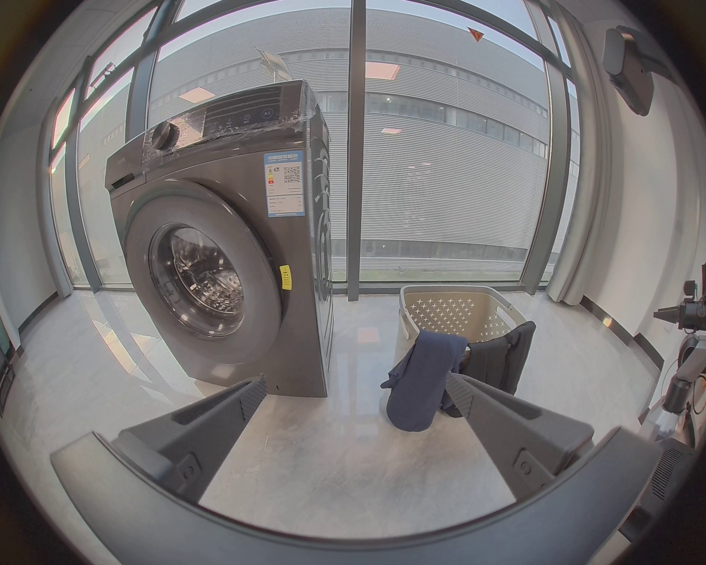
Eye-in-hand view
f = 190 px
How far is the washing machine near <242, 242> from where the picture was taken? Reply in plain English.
Depth: 30.1 cm.
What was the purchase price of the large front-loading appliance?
The photo cannot show that.
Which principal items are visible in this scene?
A washing machine, a laundry basket, two dark garments, large windows, a curtain and gripper jaws are visible.
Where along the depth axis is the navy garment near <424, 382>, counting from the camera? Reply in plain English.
Roughly 40.5 cm from the viewpoint.
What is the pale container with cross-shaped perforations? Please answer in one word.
Basket
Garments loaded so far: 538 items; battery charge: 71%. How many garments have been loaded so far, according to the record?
According to the record, 538 garments have been loaded so far.
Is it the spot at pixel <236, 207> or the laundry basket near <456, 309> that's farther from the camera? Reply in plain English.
Farther: the laundry basket near <456, 309>
